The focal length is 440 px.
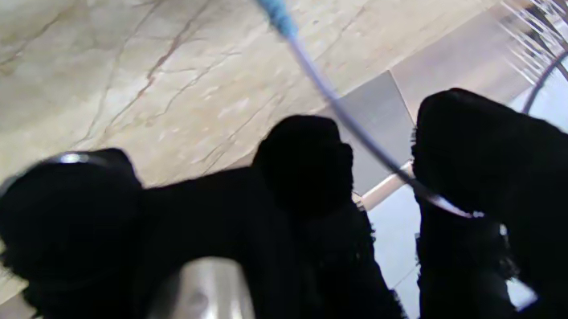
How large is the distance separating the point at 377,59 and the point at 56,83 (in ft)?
1.17

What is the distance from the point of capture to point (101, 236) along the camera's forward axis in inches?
2.76

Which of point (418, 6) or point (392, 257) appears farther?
point (392, 257)

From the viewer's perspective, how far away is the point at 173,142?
38.0 cm

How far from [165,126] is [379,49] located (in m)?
0.26

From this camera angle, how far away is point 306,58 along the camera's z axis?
15.59 inches

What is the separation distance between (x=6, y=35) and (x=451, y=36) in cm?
60.9

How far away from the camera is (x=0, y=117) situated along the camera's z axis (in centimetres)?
24.6

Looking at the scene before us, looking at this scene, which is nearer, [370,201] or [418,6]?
[418,6]

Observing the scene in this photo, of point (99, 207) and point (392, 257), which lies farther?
point (392, 257)

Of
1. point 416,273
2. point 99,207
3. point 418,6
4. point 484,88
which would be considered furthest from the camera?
point 484,88

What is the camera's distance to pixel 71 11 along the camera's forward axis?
21.4cm

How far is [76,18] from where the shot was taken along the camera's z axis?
0.719ft

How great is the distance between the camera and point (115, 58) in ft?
0.84

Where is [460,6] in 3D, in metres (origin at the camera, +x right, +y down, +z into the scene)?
(0.234, -0.202, 0.539)

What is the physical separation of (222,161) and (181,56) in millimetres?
200

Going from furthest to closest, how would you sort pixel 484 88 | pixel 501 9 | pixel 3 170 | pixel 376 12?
pixel 501 9
pixel 484 88
pixel 376 12
pixel 3 170

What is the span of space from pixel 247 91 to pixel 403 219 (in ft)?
0.92

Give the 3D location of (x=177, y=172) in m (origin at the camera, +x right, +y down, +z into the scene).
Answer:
(-0.097, 0.011, 0.434)

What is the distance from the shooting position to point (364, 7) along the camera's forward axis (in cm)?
37.9

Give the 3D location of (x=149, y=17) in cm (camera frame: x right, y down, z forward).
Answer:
(-7.2, -7.7, 24.4)

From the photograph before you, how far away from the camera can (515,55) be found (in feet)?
2.30

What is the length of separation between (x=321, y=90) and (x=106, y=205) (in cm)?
42.7
